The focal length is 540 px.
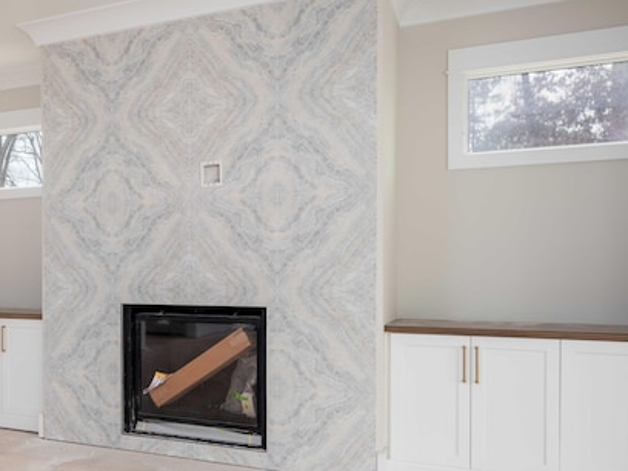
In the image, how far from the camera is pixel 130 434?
3.40m

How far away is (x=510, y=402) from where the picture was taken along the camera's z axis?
2.75 metres

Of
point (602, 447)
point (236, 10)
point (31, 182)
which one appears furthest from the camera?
point (31, 182)

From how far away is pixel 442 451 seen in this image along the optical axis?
286 cm

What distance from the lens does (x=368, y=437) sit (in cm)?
285

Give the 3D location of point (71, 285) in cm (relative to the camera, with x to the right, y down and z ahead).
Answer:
(-158, 32, 357)

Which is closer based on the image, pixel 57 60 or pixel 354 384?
pixel 354 384

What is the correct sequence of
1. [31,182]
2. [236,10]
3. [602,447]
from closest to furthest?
[602,447] < [236,10] < [31,182]

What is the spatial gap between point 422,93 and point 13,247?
353 cm

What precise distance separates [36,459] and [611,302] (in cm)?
343

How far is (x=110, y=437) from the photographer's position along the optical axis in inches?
135

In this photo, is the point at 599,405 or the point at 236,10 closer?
the point at 599,405

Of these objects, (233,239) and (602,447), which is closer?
(602,447)

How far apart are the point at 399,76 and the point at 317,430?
215 cm

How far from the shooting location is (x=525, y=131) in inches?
124

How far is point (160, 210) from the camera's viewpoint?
3.33 m

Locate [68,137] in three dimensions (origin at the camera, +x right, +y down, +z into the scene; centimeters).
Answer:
(-162, -65, 359)

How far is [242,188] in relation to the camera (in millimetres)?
3126

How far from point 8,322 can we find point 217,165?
2036 mm

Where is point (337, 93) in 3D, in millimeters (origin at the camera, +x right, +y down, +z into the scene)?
(131, -773, 2916)

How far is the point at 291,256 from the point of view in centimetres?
301

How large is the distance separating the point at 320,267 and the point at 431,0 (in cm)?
175

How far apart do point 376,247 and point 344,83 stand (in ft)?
2.94
